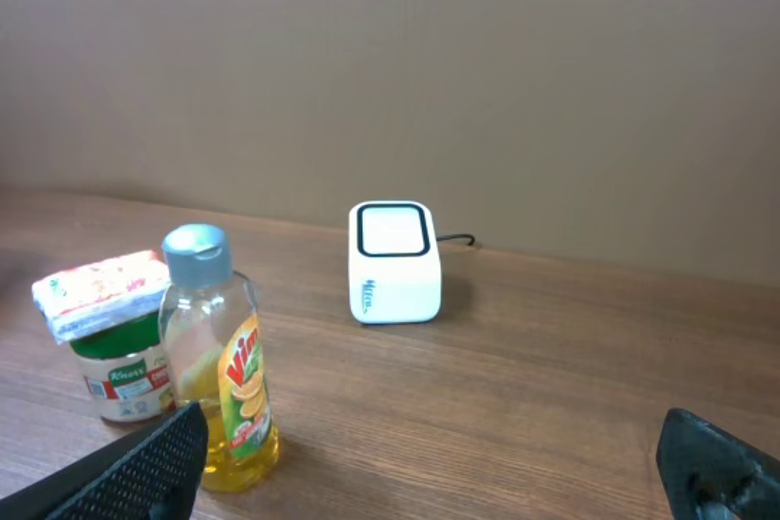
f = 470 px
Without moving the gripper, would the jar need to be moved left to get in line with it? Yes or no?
No.

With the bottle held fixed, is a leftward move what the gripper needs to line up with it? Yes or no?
Yes.

